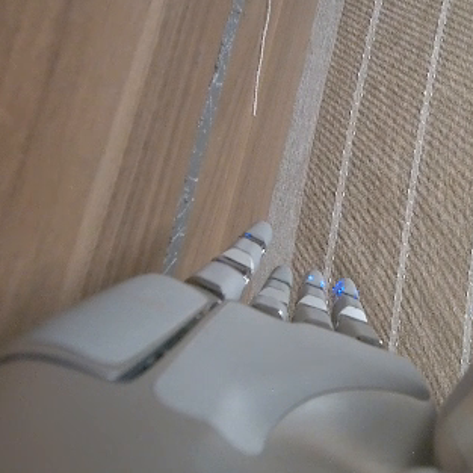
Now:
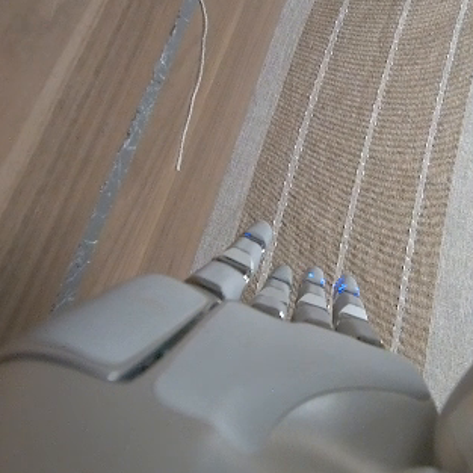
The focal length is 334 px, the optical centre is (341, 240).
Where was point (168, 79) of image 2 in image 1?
[244, 11]
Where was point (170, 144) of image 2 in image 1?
[247, 86]
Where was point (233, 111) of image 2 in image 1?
[294, 58]
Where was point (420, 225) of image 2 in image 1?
out of view
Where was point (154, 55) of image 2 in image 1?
out of view
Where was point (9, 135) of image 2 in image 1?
[130, 51]
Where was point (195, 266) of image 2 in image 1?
[270, 220]
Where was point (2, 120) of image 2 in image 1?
[123, 33]
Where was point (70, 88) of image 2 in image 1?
[171, 7]
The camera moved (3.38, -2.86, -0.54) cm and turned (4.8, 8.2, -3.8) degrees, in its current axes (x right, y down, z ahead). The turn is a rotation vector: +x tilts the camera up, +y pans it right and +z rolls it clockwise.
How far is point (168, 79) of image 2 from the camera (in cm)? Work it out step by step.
Match in image 1: (244, 11)
Lens distortion: small, but non-square pixels can throw off triangulation
Depth by eye ≈ 25.7 cm
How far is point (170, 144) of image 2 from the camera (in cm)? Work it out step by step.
Match in image 1: (247, 86)
Lens distortion: small, but non-square pixels can throw off triangulation
Depth by eye ≈ 29.2 cm
